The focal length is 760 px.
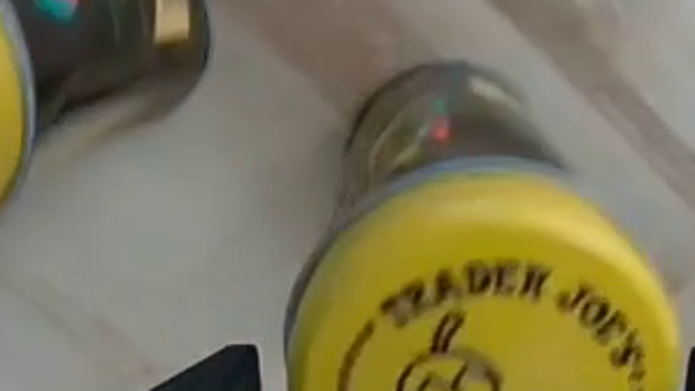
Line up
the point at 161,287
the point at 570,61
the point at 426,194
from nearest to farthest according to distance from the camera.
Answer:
the point at 426,194 → the point at 570,61 → the point at 161,287

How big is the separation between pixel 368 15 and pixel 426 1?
0.56 inches

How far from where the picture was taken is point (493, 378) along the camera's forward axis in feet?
0.291

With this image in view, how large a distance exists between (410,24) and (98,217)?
0.316ft

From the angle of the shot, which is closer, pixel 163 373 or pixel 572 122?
pixel 572 122

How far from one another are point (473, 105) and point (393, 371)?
0.066 m

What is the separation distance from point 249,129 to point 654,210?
4.23 inches

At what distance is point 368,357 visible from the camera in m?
0.089

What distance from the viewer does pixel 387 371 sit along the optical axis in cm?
8.9

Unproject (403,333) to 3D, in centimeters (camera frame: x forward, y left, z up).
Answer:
(8.8, -0.7, -1.6)

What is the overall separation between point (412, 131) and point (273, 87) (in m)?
0.072

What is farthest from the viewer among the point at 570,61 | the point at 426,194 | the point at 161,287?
the point at 161,287

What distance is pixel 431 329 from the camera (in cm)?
8.8

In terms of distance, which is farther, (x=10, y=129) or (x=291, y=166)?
(x=291, y=166)

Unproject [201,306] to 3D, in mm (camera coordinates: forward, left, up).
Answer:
(212, 40, -31)

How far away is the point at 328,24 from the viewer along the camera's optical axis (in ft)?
0.612

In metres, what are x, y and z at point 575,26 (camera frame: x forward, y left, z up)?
(0.182, -0.055, 0.041)

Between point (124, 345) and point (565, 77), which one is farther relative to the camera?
point (124, 345)

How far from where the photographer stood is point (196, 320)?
0.213 metres

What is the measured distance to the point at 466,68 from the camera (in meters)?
0.186

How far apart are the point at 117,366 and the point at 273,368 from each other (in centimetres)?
4.5

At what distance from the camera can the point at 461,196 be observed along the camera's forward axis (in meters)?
0.087

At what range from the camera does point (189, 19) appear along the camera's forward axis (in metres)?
0.173
